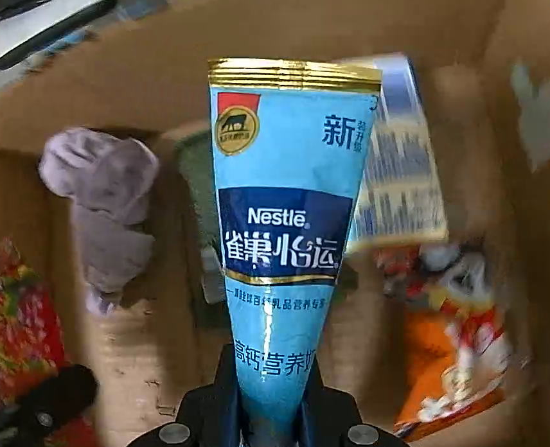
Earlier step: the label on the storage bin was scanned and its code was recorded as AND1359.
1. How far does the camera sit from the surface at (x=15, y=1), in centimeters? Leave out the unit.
72.3
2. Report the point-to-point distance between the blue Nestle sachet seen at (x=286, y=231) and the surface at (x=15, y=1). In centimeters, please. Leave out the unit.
108.4
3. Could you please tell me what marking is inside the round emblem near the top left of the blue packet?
A dark cow-like animal
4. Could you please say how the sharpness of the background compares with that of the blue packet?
The background items look blurry, while the blue packet is in clearer focus.
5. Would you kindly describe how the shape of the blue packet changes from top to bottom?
It is wide and flat at the top and tapers to become narrower towards the bottom.
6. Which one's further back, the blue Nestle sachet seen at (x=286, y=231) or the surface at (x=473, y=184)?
surface at (x=473, y=184)
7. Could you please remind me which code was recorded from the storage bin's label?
The code recorded from the storage bin's label was AND1359.
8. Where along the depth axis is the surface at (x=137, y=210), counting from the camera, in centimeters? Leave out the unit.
21.9
